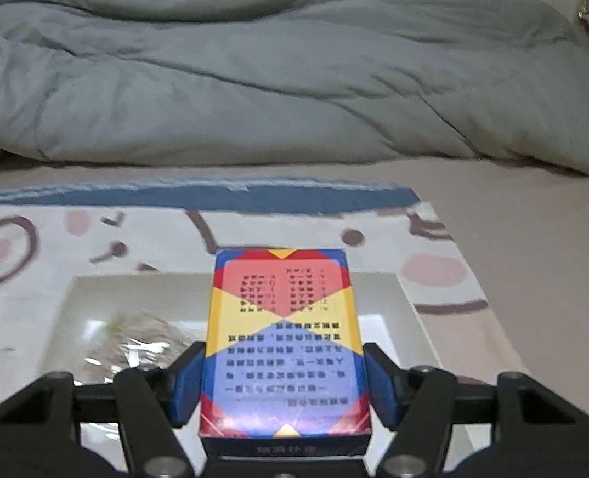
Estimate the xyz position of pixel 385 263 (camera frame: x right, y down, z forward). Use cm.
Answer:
(9.3, 2.5, 41.3)

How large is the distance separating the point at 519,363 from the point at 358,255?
0.657 ft

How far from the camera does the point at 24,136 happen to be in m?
0.53

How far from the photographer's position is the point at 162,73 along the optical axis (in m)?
0.59

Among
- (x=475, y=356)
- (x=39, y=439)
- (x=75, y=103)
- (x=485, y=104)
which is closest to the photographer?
(x=39, y=439)

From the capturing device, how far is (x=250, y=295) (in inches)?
5.64

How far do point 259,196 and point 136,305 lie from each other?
0.23 m

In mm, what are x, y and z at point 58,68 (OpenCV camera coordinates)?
(-399, -293, 567)

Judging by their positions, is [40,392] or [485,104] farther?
[485,104]

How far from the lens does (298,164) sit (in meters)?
0.62

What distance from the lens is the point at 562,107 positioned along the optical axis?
67.4 centimetres

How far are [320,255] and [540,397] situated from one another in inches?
3.88

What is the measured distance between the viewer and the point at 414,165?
25.35 inches

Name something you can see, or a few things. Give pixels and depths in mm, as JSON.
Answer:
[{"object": "bear-print blanket", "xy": [6, 248], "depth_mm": 367}, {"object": "bunched grey duvet", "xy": [253, 83], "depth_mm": 598}]

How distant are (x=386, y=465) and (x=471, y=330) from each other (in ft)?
1.02

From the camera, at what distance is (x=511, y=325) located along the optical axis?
37.1 cm

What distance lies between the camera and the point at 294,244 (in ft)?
1.41

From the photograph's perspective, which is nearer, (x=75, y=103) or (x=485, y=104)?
(x=75, y=103)
